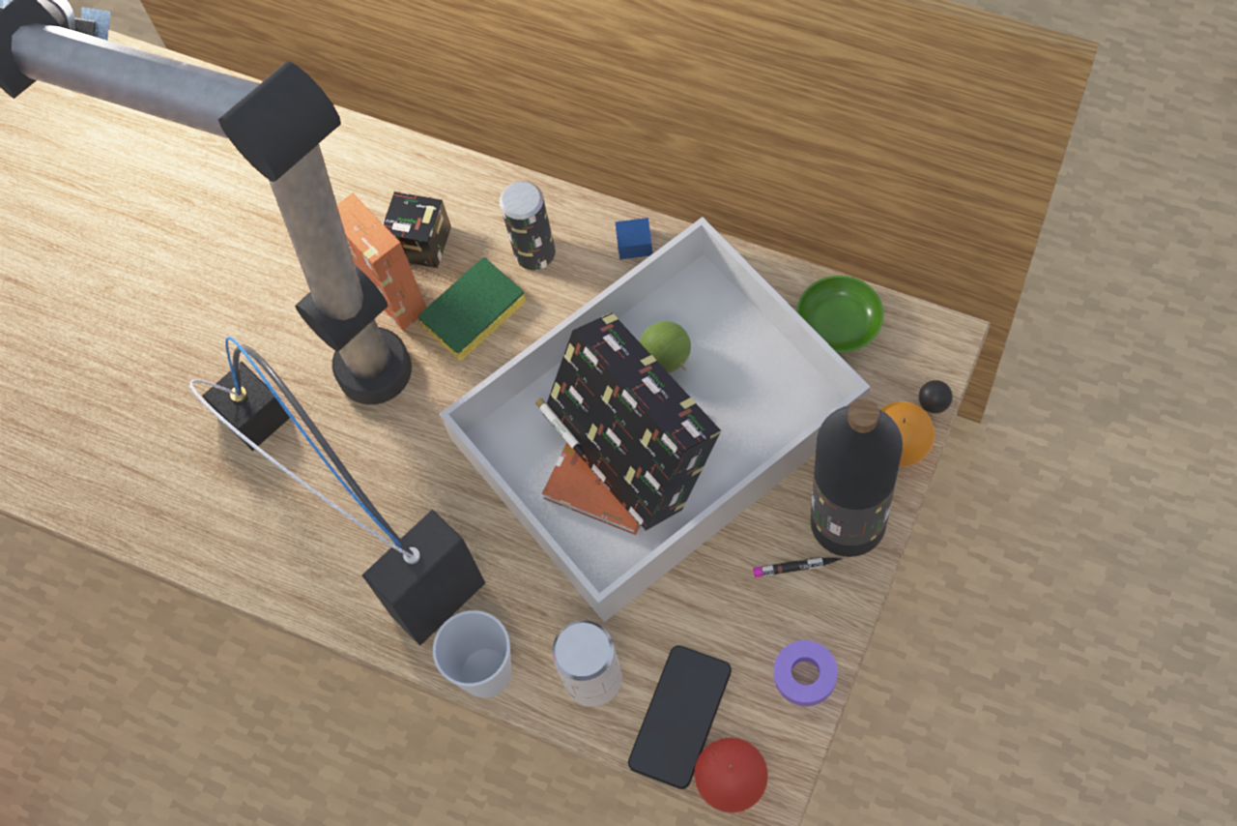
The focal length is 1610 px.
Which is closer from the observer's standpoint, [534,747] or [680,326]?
[680,326]

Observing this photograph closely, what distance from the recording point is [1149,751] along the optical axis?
2614 millimetres

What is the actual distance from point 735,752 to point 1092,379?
144.5 cm

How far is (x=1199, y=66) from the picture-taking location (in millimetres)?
3130

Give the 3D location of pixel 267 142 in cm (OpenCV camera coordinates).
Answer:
(-29.8, -22.9, 136.9)

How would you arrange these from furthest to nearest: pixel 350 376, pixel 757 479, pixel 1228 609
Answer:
pixel 1228 609
pixel 350 376
pixel 757 479

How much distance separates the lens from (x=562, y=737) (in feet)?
5.887

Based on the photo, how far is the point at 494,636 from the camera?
1798 mm

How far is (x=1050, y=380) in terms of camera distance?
288.9cm

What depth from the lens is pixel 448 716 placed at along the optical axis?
2.730m

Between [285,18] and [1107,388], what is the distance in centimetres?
155.0

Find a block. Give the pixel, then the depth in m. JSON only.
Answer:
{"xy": [633, 238], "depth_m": 2.010}

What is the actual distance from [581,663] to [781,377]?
45.7cm

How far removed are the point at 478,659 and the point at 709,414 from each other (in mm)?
399

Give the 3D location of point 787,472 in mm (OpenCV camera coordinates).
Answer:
(197, 69, 1886)

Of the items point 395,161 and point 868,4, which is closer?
point 868,4

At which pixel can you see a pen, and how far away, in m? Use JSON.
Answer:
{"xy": [560, 426], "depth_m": 1.891}

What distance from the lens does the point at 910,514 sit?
1.867 metres

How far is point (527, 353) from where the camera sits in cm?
190.7
